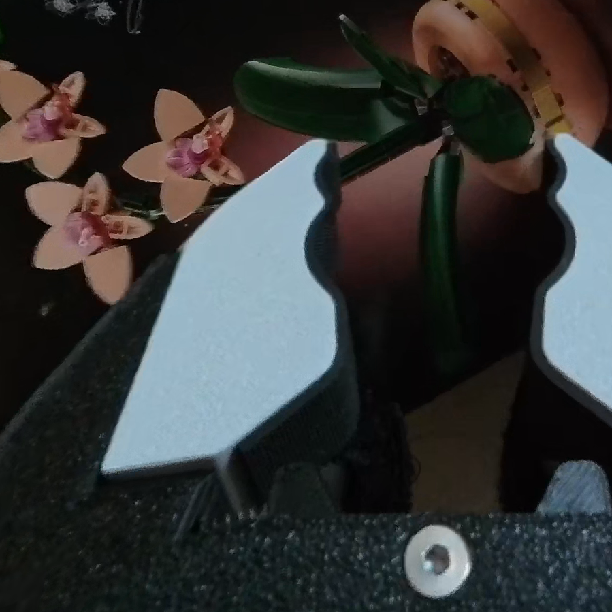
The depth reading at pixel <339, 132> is 14.1 cm.
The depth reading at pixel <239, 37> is 14.6 cm.
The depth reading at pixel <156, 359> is 8.4 cm.
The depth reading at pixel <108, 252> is 15.9 cm.
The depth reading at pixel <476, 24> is 12.8 cm.
